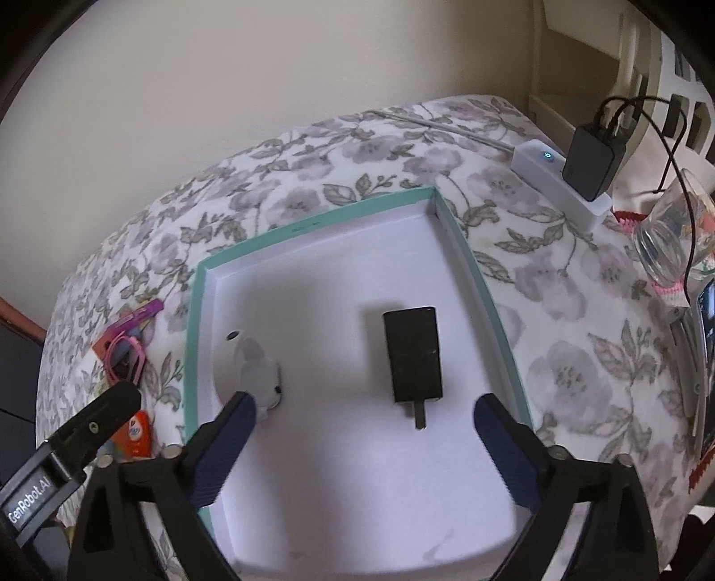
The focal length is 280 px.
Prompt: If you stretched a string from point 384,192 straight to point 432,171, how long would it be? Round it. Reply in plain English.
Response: My estimate is 0.06 meters.

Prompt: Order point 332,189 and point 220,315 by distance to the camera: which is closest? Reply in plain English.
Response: Point 220,315 is the nearer one.

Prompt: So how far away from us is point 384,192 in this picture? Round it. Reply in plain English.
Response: I'd estimate 0.26 meters.

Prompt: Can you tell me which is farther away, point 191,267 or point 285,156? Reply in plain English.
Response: Point 285,156 is the farther one.

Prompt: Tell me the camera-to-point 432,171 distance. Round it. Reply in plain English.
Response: Roughly 0.26 meters.

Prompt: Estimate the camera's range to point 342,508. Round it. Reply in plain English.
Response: 0.15 meters, roughly.

